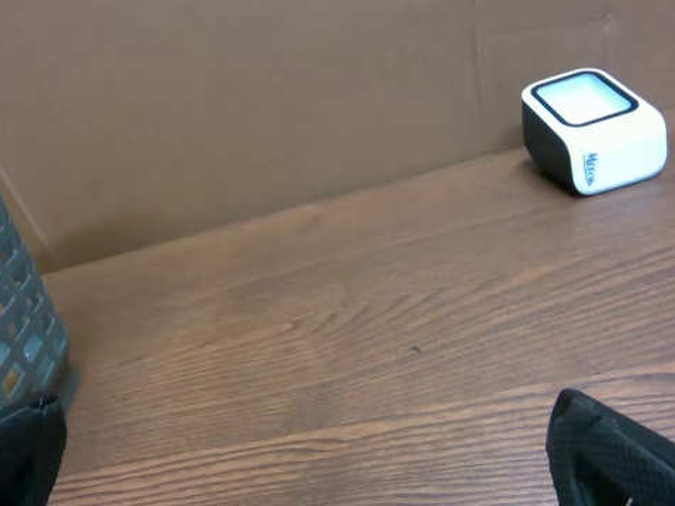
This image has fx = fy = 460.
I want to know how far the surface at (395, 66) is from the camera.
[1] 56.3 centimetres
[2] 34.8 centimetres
1

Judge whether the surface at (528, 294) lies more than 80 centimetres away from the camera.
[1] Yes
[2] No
2

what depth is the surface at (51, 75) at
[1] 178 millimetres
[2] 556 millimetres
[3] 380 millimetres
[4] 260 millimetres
2

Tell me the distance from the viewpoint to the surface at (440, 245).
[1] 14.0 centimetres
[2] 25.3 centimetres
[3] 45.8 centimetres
3

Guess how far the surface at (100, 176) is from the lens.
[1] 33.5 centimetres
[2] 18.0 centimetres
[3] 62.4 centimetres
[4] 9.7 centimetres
3

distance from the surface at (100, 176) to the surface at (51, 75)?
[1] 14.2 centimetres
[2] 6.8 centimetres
1

